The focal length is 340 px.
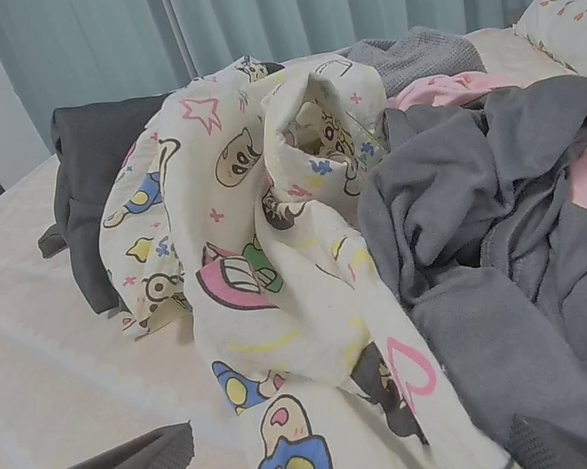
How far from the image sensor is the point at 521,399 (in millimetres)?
83

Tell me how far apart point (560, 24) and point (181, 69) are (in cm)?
156.6

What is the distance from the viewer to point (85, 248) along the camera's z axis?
10.39 inches

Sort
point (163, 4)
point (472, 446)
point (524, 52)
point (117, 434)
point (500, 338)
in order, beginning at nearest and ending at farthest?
point (472, 446) → point (500, 338) → point (117, 434) → point (524, 52) → point (163, 4)

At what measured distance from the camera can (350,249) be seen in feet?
0.439

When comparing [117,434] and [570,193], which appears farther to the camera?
[117,434]

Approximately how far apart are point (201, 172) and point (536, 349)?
157mm

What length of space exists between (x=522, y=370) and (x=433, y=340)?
34 millimetres

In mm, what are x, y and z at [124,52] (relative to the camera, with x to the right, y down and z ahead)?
(-900, -950, 1597)

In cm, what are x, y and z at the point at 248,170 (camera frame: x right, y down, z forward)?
(-2.5, -3.5, 18.7)

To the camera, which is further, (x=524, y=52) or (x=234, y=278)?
(x=524, y=52)

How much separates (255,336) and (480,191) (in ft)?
0.366

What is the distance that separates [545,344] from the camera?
8.6 cm

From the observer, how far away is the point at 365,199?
0.151 metres

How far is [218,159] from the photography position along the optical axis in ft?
0.565

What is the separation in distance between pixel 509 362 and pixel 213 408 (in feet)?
0.461

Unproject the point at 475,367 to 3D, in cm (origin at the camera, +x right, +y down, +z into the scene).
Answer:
(6.0, 4.5, 9.8)

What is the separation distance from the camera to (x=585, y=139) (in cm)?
12.6

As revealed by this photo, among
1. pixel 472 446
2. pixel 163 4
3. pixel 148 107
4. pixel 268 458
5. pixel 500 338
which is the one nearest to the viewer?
pixel 472 446

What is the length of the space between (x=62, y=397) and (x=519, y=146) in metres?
0.313

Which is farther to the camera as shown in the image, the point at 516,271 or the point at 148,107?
the point at 148,107

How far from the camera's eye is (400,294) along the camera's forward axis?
0.432 ft

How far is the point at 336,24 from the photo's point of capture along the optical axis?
1.200m
